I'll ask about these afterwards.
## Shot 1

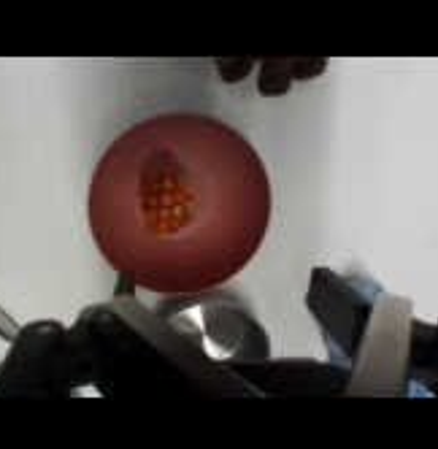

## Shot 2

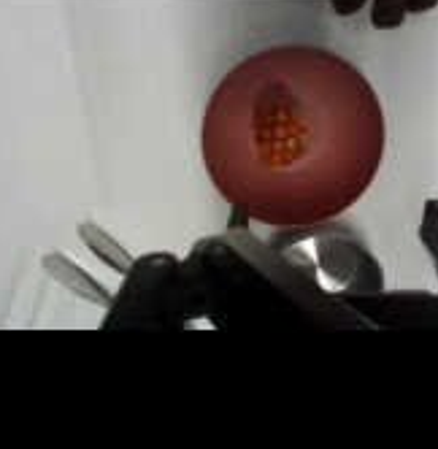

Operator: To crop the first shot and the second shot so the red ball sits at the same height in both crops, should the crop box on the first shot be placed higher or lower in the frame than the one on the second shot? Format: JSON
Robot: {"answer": "lower"}
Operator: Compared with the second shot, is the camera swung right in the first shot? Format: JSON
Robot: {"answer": "yes"}
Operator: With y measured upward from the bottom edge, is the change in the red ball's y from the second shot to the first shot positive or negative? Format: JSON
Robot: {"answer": "negative"}
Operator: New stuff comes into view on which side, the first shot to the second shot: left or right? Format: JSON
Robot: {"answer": "left"}
